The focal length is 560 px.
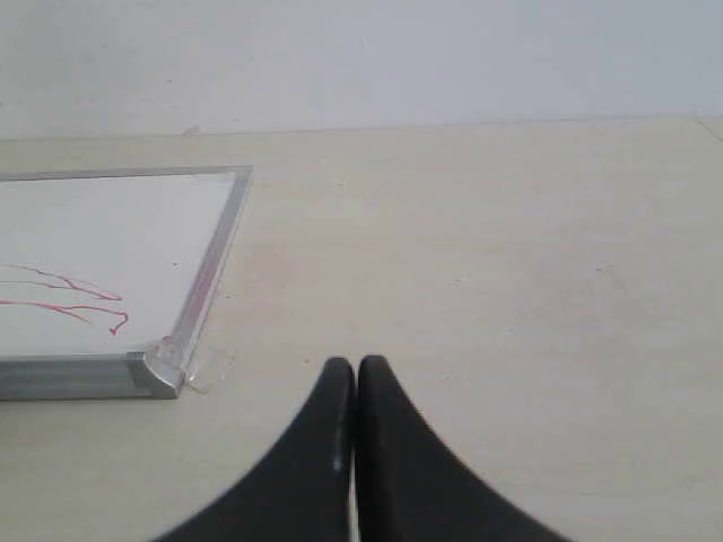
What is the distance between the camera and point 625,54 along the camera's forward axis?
60.6 centimetres

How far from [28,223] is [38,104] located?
0.225 meters

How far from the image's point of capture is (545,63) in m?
0.615

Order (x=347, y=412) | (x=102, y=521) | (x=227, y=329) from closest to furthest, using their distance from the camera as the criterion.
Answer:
(x=347, y=412)
(x=102, y=521)
(x=227, y=329)

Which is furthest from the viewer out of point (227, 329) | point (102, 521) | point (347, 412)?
point (227, 329)

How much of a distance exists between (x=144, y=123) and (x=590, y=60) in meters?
0.519

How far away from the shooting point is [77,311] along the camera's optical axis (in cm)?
41.0

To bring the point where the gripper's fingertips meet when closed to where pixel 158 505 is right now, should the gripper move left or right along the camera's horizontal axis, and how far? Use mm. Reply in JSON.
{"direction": "left", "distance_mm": 101}

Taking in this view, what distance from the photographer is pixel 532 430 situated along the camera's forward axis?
0.309 m

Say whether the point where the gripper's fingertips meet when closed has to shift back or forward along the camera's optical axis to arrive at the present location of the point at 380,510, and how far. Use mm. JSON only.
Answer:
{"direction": "back", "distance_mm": 52}

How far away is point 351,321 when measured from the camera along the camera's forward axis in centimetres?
39.1

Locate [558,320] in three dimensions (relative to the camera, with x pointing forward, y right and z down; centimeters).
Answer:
(38.0, 13.5, 4.9)

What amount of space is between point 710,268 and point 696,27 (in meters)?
0.311

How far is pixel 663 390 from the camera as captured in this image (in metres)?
0.328

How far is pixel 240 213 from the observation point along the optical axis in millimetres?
518

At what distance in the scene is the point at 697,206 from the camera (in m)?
0.488

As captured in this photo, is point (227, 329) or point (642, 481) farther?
point (227, 329)

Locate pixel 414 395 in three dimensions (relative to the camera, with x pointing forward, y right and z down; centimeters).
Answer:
(33.4, 3.2, 8.8)

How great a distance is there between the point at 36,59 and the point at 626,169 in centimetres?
64.7

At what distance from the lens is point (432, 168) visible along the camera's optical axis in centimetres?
57.4

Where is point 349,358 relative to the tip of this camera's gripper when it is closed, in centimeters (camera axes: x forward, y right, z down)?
(24.2, -0.6, 4.0)

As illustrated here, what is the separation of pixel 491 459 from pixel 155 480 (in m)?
0.178

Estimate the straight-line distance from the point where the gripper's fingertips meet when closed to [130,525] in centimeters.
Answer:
21.9

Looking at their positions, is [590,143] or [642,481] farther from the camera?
[590,143]

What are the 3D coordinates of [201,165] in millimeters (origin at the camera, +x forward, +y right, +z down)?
(606, -172, -90)

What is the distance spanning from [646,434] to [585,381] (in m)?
0.043

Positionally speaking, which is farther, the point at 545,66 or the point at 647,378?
the point at 545,66
